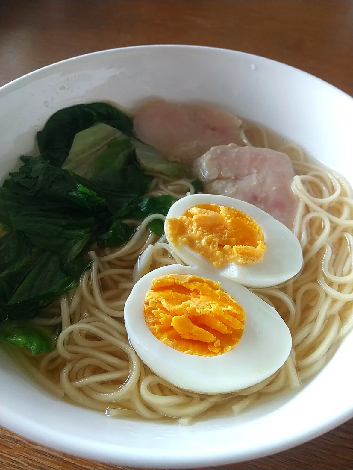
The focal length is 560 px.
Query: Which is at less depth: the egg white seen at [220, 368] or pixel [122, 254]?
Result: The egg white seen at [220, 368]
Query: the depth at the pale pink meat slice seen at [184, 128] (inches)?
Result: 10.1 inches
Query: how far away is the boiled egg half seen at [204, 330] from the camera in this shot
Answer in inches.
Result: 7.0 inches
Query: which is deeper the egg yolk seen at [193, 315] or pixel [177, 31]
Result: Pixel [177, 31]
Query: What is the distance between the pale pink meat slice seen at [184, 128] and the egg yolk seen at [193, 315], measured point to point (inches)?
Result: 4.2 inches
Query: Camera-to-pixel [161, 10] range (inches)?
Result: 12.6 inches
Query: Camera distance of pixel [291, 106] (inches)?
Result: 9.8 inches
